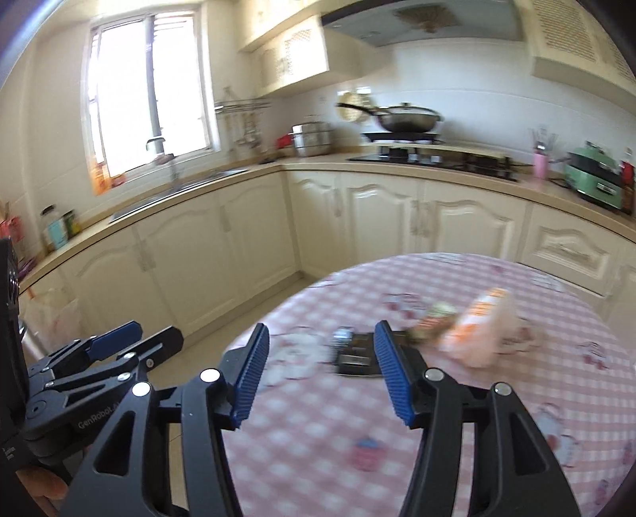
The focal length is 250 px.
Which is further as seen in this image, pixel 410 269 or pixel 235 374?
pixel 410 269

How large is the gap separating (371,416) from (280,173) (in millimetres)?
1326

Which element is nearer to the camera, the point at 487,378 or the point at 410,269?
the point at 487,378

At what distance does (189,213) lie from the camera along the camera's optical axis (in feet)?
3.295

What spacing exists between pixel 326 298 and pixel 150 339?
245 millimetres

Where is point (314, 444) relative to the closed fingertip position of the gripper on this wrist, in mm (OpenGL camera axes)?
(-6, -112, -36)

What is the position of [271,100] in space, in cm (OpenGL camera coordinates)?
(-39.4, 134.0, -162.8)

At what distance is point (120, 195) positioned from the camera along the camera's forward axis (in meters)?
1.119

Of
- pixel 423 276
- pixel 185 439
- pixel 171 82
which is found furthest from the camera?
pixel 171 82

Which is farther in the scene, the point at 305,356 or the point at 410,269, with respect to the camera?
the point at 410,269

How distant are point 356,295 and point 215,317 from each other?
1.169 m

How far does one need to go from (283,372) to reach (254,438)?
8.1 cm

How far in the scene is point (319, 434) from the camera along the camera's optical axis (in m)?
0.174

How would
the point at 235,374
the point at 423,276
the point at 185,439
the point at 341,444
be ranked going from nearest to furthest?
1. the point at 185,439
2. the point at 235,374
3. the point at 341,444
4. the point at 423,276

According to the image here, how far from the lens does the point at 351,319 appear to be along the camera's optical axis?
0.299m

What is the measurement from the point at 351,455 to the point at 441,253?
367mm

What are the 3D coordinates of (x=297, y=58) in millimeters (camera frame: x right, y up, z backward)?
(-143, 1315, -1131)

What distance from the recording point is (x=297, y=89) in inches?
56.93

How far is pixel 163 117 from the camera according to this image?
4.016 feet

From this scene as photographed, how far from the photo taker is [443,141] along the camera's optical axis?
1.112 meters

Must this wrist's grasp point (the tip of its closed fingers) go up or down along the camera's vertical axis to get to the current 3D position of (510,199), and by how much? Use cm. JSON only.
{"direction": "up", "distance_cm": 24.9}

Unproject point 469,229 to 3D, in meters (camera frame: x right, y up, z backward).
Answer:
(0.520, 0.130, -0.735)

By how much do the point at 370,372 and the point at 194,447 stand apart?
20.5 centimetres

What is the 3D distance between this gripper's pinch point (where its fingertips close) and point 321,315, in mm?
184

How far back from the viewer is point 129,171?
1149 millimetres

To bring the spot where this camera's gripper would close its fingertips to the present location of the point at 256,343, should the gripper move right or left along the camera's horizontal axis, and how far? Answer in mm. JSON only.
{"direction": "left", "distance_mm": 29}

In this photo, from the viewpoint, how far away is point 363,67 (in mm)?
1183
